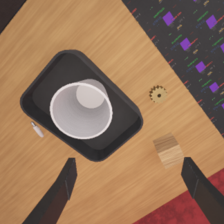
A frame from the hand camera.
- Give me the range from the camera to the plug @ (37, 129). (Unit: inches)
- 12.8 in from the camera.
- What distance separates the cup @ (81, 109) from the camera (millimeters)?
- 292 mm.
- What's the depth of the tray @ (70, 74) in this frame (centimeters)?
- The depth is 28.3 cm.
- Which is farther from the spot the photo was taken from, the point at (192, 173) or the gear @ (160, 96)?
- The farther one is the gear @ (160, 96).
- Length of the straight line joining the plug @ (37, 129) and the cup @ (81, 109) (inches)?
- Looks like 4.3 in.
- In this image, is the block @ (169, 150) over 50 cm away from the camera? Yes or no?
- no
